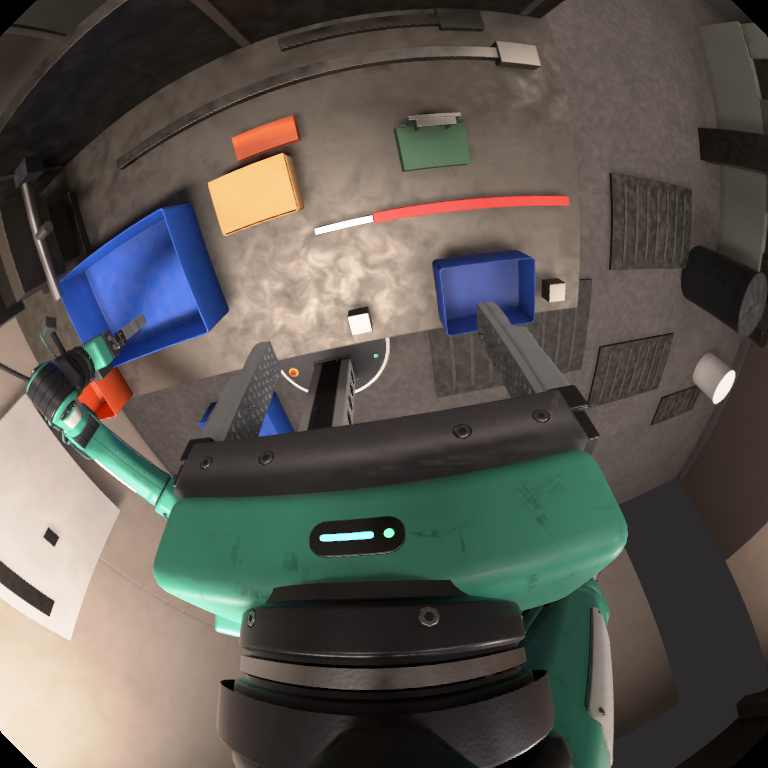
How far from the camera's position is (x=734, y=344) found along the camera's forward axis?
1794 mm

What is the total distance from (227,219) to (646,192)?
216.4 cm

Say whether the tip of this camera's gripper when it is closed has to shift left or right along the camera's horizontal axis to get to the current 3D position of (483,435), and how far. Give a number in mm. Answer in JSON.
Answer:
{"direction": "right", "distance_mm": 29}

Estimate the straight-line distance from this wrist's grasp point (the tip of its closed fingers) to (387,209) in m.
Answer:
0.565

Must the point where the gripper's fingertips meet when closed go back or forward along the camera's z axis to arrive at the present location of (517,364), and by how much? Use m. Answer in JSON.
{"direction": "back", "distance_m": 0.054}

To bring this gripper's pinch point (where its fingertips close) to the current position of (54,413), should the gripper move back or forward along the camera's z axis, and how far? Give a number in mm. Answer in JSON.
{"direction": "forward", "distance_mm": 102}

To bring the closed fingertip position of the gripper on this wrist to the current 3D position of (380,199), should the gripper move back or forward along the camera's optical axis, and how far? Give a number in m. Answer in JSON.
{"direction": "forward", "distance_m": 0.428}

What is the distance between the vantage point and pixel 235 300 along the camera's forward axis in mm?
702

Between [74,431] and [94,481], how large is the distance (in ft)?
6.145

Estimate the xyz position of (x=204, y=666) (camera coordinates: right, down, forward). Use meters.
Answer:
(-1.740, 2.739, 1.766)

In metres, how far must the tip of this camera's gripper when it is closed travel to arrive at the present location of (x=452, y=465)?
0.108

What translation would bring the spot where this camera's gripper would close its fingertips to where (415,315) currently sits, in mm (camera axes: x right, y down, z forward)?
(83, -143, 590)

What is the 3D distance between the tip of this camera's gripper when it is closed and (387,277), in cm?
57.7

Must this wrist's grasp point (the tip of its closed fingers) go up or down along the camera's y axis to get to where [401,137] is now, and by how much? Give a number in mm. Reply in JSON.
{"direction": "up", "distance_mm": 454}

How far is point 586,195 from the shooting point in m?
1.240

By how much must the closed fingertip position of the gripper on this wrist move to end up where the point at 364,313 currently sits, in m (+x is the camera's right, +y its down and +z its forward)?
(-0.039, -0.135, 0.535)

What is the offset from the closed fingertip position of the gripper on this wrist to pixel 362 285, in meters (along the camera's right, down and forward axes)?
(-0.045, -0.205, 0.541)

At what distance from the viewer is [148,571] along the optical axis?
1714 mm

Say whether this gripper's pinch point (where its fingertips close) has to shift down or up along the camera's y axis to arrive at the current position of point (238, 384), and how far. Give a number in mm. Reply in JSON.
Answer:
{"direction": "down", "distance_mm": 25}

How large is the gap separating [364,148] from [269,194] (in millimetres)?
220
